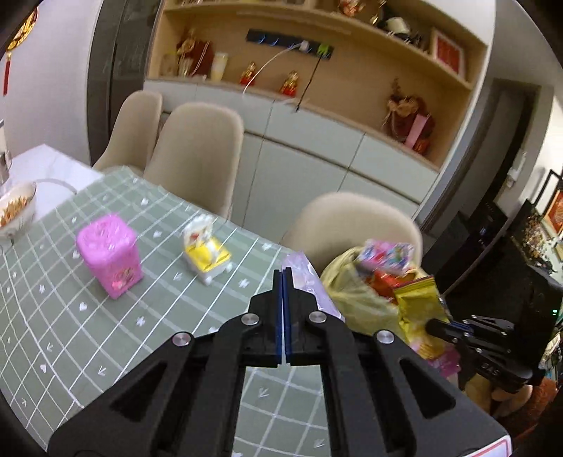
[request] What's the z-distance of the pale purple plastic bag at pixel (305, 277) from the camera? In millimetres, please. Answer in a sentence.
[reply] Along the camera's viewing axis, the pale purple plastic bag at pixel (305, 277) is 150 mm out.
[request] How far back from the lens is the yellow-white toy at pixel (207, 249)? In millimetres, please. Answer in a sentence.
[reply] The yellow-white toy at pixel (207, 249) appears at a camera distance of 324 mm.
[request] which one is more distant the trash bag at pixel (355, 295) or point (261, 39)
Answer in a sentence.
[reply] Of the trash bag at pixel (355, 295) and point (261, 39), the one farther from the camera is point (261, 39).
[request] How far is the wrapper at pixel (419, 302) from the trash bag at pixel (355, 295)? In millimetres, please. Answer in a sentence.
[reply] In the real scene, the wrapper at pixel (419, 302) and the trash bag at pixel (355, 295) are separated by 168 mm, point to point.
[request] What's the range from the camera to point (447, 200)? In millimetres, please. Tell me briefly.
[reply] The camera is separated from point (447, 200) by 2130 mm.
[request] how far the pink toy box at pixel (109, 256) from point (120, 310)
In millimetres, please. Answer in a sentence.
[reply] From the pink toy box at pixel (109, 256) to point (120, 310) it is 94 mm.
[request] Identify whichever of the pink toy box at pixel (109, 256) and the wrapper at pixel (419, 302) lies farther from the camera. Answer in a sentence.
[reply] Between the pink toy box at pixel (109, 256) and the wrapper at pixel (419, 302), the one lying at greater depth is the pink toy box.
